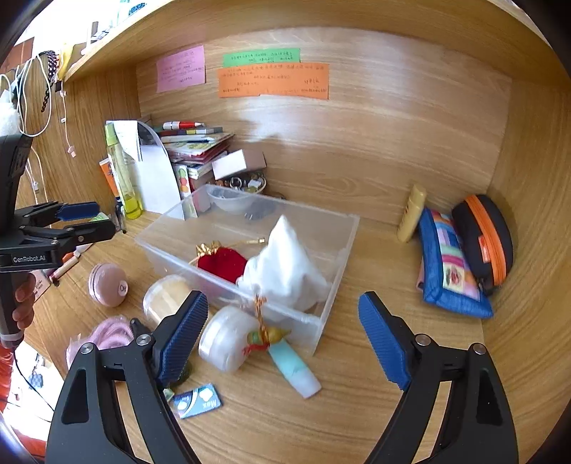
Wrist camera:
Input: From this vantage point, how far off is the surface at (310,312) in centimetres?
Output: 24.2 cm.
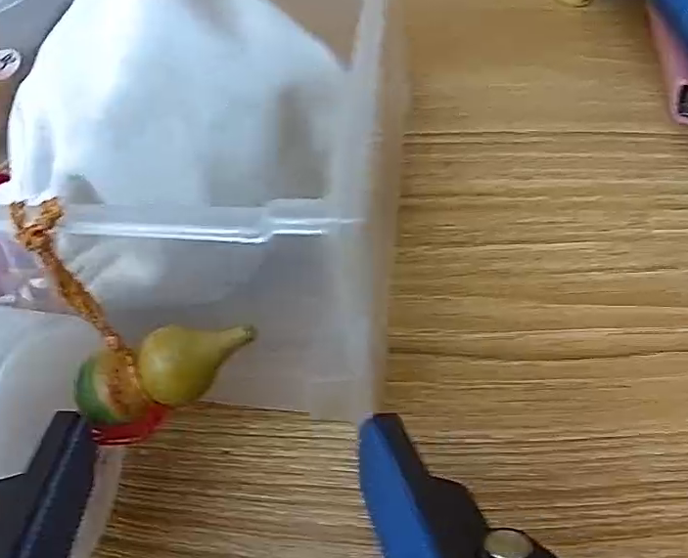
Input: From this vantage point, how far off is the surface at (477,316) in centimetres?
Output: 16.7 cm.
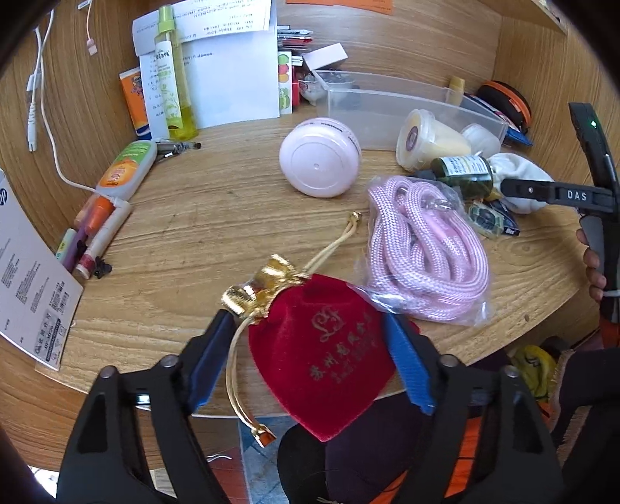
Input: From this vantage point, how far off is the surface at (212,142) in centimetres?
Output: 26.7 cm.
